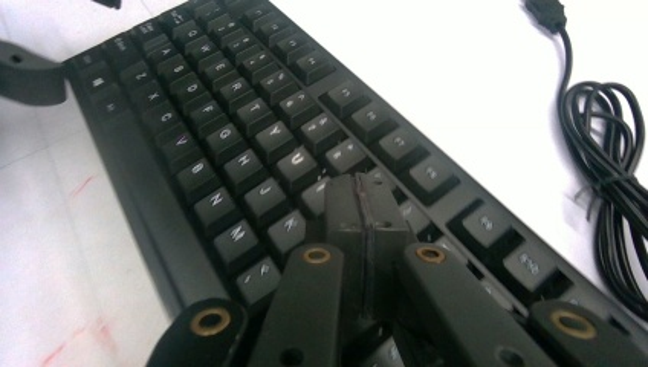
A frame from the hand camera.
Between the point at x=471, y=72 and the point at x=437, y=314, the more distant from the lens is the point at x=471, y=72.
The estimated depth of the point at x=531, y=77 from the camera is 190 mm.
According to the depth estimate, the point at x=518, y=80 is 189 mm from the camera.
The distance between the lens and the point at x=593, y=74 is 189 mm.
